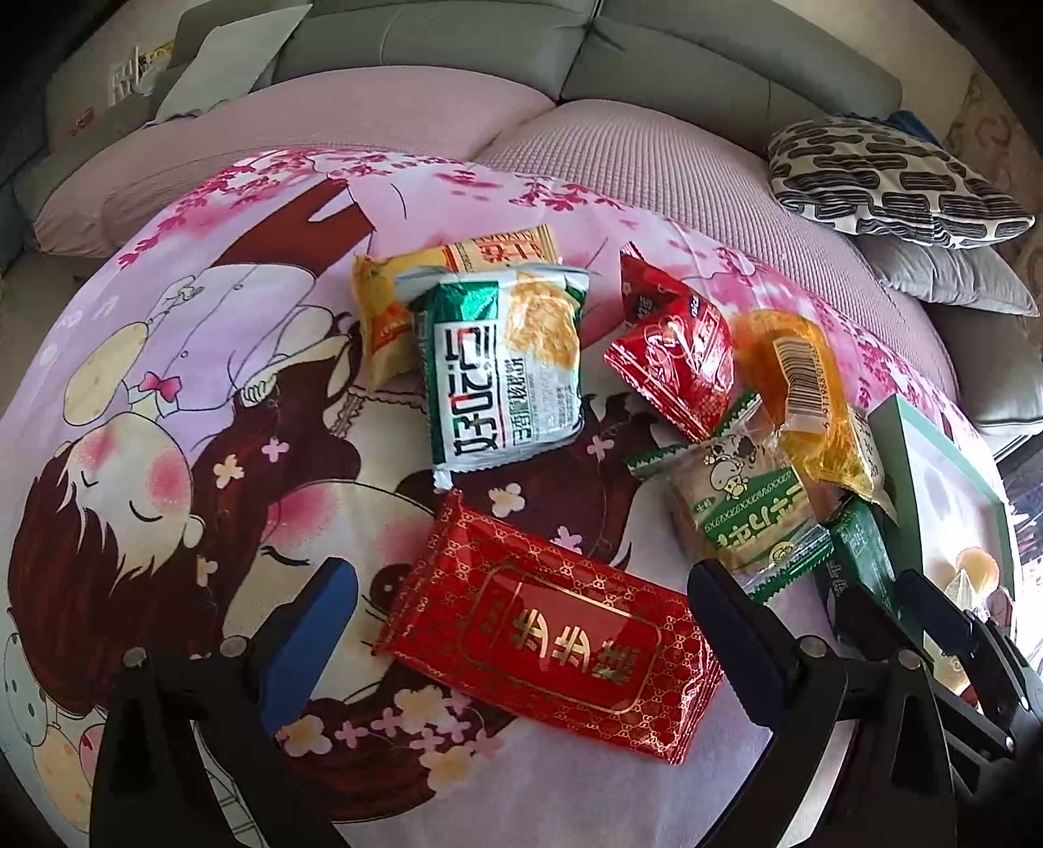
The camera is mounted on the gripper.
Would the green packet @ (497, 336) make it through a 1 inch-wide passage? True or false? False
